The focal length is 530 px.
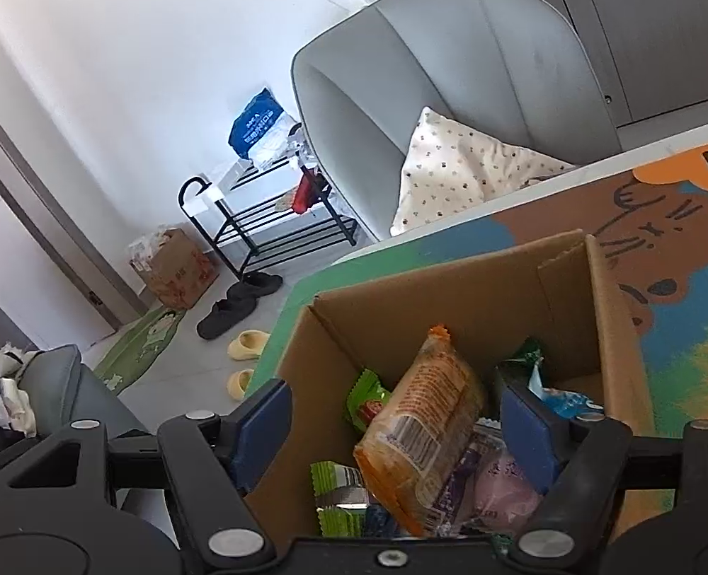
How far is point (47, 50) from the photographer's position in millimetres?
1993

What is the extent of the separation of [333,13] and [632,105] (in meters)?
1.14

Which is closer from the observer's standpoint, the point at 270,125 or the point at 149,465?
the point at 149,465

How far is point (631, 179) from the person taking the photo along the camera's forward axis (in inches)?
14.99

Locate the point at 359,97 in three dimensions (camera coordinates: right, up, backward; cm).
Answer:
(0.6, 29.0, -77.4)

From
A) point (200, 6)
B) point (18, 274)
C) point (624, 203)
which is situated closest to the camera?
point (624, 203)

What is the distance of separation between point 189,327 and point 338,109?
182.2cm

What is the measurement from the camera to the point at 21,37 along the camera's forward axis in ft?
6.43

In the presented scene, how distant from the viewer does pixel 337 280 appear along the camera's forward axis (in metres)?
0.50

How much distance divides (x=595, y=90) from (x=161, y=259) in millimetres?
2124

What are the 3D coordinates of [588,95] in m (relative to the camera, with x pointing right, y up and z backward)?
(0.372, 0.307, -0.745)

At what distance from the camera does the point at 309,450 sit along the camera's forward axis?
255 millimetres

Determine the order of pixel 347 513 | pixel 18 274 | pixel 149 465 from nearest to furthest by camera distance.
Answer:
pixel 149 465 < pixel 347 513 < pixel 18 274

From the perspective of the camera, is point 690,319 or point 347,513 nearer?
point 347,513

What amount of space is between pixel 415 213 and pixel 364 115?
0.17 metres

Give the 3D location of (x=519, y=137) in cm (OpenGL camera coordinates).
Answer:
(27.4, 25.0, -82.9)

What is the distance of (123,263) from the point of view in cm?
268.7

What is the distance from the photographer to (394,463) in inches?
7.76

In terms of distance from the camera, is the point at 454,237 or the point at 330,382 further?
the point at 454,237

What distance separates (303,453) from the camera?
25.1 cm

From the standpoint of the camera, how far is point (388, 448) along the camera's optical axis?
19.9cm

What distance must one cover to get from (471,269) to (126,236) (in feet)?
9.05

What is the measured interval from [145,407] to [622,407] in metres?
2.18
